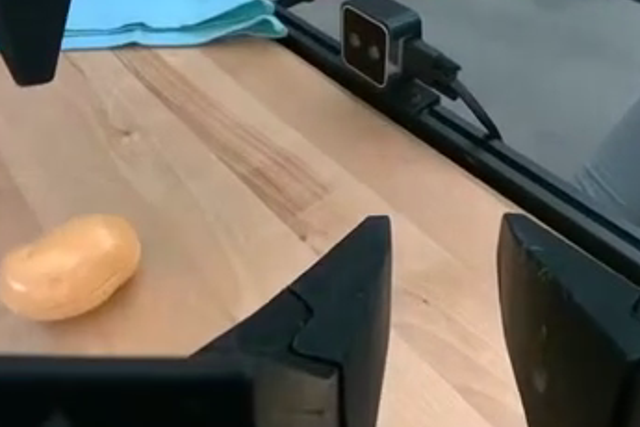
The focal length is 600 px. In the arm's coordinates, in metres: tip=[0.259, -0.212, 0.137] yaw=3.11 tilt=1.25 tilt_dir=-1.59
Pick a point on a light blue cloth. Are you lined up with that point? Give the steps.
Light blue cloth: pixel (151, 2)
Spot straight below the gripper: below the picture
Error right in the picture ≈ -0.208 m
Error up in the picture ≈ 0.362 m
Picture right, in the arm's axes = (cos(yaw), sin(yaw)) = (cos(3.11), sin(3.11)) = (-1.000, 0.032)
Picture up, in the arm's axes = (-sin(yaw), cos(yaw)) = (-0.032, -1.000)
Move = error right · picture right + error up · picture up = -0.208 · (-1.000, 0.032) + 0.362 · (-0.032, -1.000) = (0.196, -0.369) m
Goal = tip + move = (0.259, -0.212) + (0.196, -0.369) = (0.455, -0.581) m
Length of the move = √(0.196² + (-0.369)²) = 0.418 m
Lined up (within 0.02 m)? 0.418 ≥ 0.02, so no
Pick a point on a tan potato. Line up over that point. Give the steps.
Tan potato: pixel (64, 273)
Spot straight below the gripper: below the picture
Error right in the picture ≈ -0.152 m
Error up in the picture ≈ 0.084 m
Picture right, in the arm's axes = (cos(yaw), sin(yaw)) = (cos(3.11), sin(3.11)) = (-1.000, 0.032)
Picture up, in the arm's axes = (-sin(yaw), cos(yaw)) = (-0.032, -1.000)
Move = error right · picture right + error up · picture up = -0.152 · (-1.000, 0.032) + 0.084 · (-0.032, -1.000) = (0.149, -0.089) m
Goal = tip + move = (0.259, -0.212) + (0.149, -0.089) = (0.408, -0.301) m
Length of the move = √(0.149² + (-0.089)²) = 0.174 m
Lined up before moving (within 0.02 m)? 0.174 ≥ 0.02, so no
